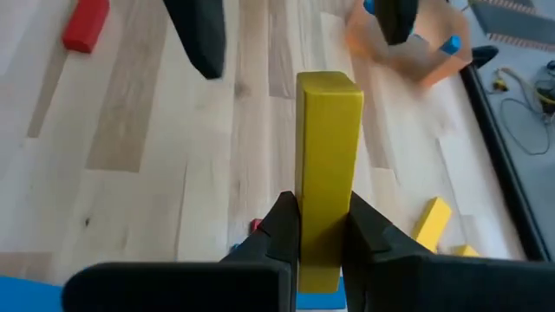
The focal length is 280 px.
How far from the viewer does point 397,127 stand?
406mm

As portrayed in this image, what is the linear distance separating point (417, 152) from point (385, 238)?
0.37 m

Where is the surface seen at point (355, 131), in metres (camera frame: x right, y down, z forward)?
(0.019, -0.007, 0.073)

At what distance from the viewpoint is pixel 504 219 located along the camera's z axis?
1.300ft

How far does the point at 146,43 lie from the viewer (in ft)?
1.09

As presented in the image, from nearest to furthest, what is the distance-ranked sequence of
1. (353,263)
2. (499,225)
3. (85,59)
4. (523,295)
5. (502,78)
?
(523,295)
(353,263)
(85,59)
(499,225)
(502,78)

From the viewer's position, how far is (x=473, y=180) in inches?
16.13

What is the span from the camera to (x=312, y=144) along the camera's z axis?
0.242 feet

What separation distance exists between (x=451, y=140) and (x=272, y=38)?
1.018 ft

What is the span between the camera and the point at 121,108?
0.29 meters

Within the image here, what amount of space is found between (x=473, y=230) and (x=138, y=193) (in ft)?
1.34

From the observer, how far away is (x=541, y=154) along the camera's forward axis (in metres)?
2.03

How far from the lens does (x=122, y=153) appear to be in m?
0.27

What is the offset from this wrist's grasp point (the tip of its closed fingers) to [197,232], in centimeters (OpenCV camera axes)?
(-9.0, 5.2, 15.6)

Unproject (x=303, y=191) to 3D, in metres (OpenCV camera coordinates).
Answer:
(0.006, 0.010, 0.080)

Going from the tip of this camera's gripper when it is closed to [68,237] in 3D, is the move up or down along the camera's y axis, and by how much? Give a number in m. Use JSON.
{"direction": "down", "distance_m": 0.049}

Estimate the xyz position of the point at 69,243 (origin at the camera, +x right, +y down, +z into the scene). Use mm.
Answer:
(-175, 72, 231)

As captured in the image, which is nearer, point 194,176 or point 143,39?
point 194,176

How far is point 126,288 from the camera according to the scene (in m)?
0.04

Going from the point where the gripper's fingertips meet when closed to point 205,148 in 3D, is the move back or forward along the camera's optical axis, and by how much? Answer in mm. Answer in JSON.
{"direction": "forward", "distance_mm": 193}

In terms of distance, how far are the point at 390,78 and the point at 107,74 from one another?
38.9 cm

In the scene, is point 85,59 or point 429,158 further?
point 429,158

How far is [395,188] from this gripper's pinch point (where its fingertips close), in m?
0.28

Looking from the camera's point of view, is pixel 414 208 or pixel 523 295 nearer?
pixel 523 295

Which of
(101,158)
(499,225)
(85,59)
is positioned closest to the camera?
(101,158)

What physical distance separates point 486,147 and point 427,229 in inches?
8.80

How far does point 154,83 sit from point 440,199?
370 millimetres
